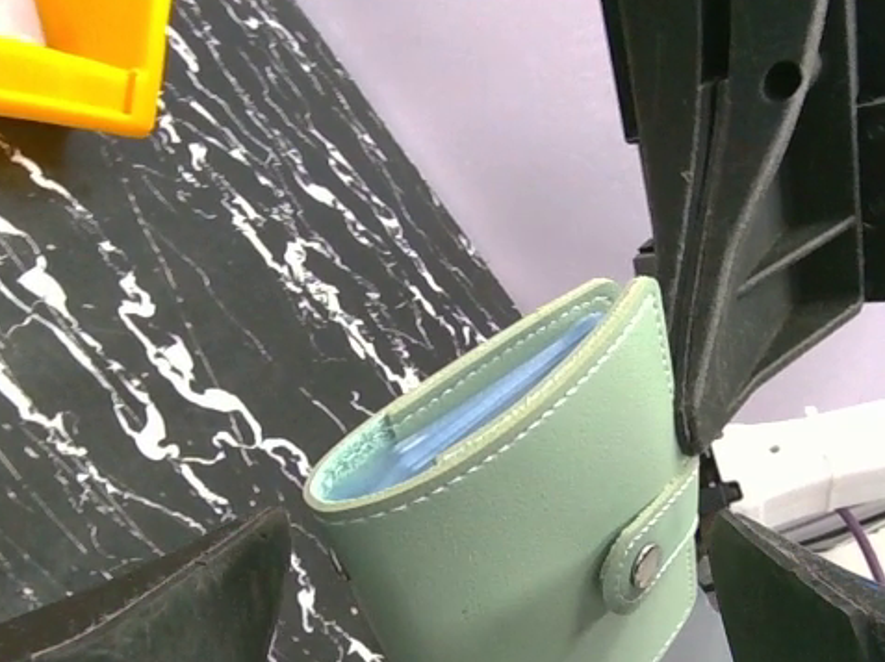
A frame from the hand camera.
From the TCP, which is closer: the card holder @ (511, 514) or the orange bin @ (95, 78)? Reply in plain English. I'd say the card holder.
